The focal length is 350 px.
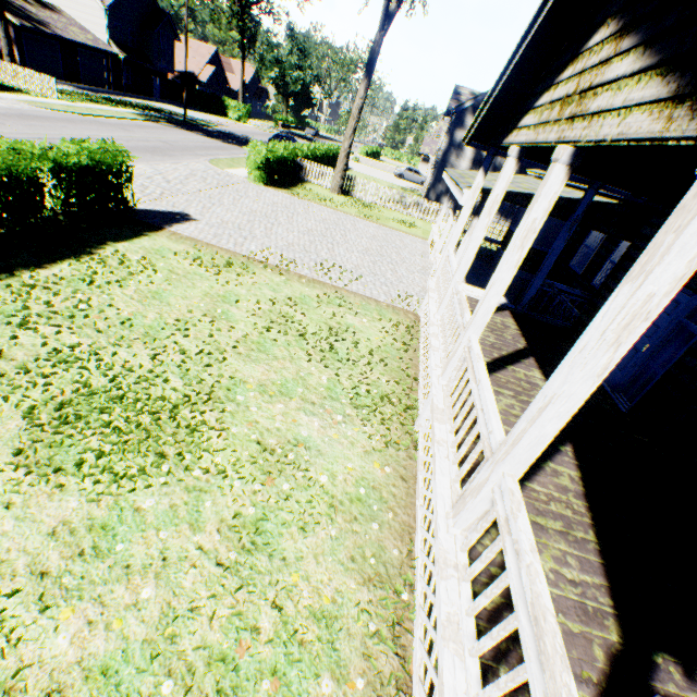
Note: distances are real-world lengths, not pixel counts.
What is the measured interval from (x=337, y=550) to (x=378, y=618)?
0.77 metres

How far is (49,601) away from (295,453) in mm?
2810

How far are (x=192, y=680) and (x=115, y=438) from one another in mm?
2834

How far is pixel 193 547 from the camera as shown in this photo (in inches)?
146

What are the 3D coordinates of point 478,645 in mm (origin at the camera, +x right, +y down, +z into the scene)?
(934, 2131, 2502)

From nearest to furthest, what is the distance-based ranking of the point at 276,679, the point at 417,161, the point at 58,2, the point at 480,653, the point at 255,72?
the point at 480,653
the point at 276,679
the point at 58,2
the point at 255,72
the point at 417,161

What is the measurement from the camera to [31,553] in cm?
329

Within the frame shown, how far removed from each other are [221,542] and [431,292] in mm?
7263

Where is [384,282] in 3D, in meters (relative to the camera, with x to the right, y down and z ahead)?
(1.24, -2.24, 11.86)

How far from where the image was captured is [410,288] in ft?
39.7

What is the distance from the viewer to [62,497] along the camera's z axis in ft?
12.3

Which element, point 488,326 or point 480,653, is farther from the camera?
point 488,326

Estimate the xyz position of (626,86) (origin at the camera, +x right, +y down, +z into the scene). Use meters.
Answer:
(2.33, -2.20, 2.92)

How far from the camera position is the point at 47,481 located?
150 inches

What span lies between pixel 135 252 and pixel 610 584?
35.3ft

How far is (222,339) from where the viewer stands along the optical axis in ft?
22.4

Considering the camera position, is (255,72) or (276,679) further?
(255,72)

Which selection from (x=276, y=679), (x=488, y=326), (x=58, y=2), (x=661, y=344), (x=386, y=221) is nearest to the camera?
(x=276, y=679)

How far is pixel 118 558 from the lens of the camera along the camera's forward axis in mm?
3441

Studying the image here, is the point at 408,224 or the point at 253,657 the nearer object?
the point at 253,657

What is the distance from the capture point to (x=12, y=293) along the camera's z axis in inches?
244

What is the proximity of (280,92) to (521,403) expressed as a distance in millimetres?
77722

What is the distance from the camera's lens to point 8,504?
356 cm
